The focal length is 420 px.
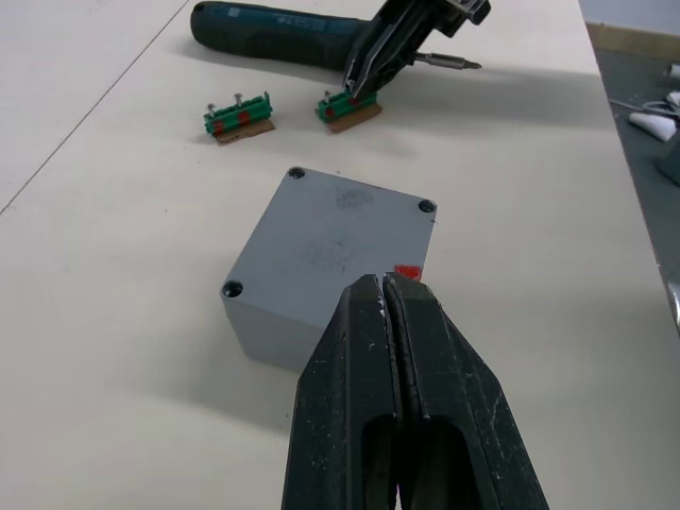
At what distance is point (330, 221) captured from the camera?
0.607ft

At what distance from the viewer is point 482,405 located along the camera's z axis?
0.061 m

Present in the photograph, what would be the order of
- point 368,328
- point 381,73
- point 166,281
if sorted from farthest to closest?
point 381,73, point 166,281, point 368,328

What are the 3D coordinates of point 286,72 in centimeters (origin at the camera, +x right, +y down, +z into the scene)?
(-4.4, -15.0, 34.4)

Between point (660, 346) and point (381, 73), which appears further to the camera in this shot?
point (381, 73)

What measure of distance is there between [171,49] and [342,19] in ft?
0.506

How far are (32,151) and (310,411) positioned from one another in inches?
12.39

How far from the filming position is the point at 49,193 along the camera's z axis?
26.0 cm

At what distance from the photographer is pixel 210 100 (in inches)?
12.60

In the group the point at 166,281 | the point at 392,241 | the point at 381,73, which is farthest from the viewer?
the point at 381,73

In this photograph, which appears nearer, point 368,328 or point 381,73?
point 368,328

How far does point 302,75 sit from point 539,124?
0.635 ft

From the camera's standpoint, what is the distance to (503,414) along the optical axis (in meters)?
0.060

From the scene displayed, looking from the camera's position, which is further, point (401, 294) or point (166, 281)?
point (166, 281)

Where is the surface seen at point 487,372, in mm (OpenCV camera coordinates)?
(23, 19, 66)

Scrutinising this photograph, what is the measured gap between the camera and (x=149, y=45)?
0.365 meters

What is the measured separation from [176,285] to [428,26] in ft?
0.774

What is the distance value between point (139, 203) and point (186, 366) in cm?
11.6

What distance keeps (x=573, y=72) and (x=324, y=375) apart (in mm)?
425

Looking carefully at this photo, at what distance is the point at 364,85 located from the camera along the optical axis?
0.296m

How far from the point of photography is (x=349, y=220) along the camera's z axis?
18.6cm

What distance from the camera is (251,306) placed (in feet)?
0.523

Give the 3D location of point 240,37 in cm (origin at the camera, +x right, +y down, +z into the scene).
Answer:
(-8.1, -17.6, 33.8)
